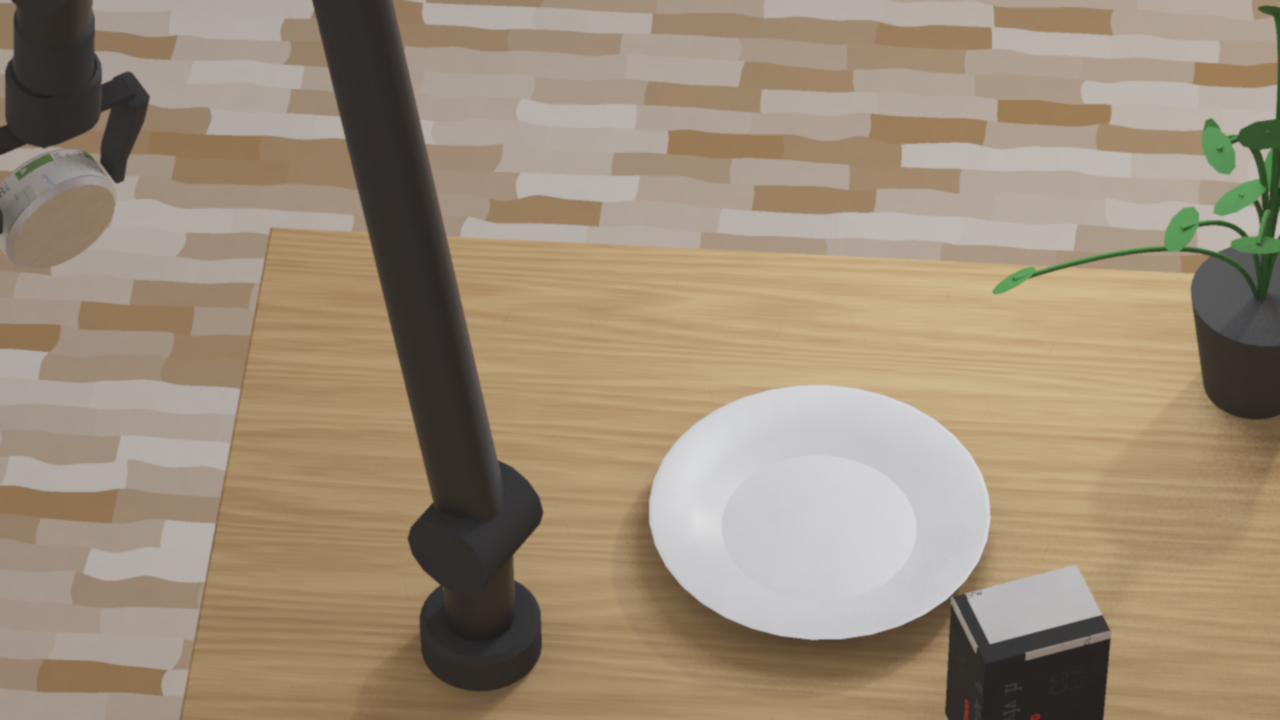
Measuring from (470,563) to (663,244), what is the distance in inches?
52.73

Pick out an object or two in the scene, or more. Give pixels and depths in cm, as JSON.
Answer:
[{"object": "can", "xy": [54, 208], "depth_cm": 332.5}]

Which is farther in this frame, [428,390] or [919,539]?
[919,539]

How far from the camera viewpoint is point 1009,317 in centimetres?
361.4

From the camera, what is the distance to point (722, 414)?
11.553 feet

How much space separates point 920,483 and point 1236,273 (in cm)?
26.7

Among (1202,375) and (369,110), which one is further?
(1202,375)

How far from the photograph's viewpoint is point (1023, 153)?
4.67 metres

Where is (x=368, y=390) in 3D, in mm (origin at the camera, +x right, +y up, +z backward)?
(-193, -22, -3570)

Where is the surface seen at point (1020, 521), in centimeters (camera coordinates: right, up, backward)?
(26.3, -11.2, -347.9)

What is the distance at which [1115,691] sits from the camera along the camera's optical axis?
337.3 centimetres

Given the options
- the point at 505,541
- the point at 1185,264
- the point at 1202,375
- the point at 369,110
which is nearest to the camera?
the point at 369,110

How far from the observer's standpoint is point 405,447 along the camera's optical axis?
3.53m

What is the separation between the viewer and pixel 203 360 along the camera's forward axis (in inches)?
177.07

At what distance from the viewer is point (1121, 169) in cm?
465.5

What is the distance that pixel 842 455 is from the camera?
3.52 meters

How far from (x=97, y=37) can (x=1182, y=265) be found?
3.473ft

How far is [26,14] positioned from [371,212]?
10.31 inches
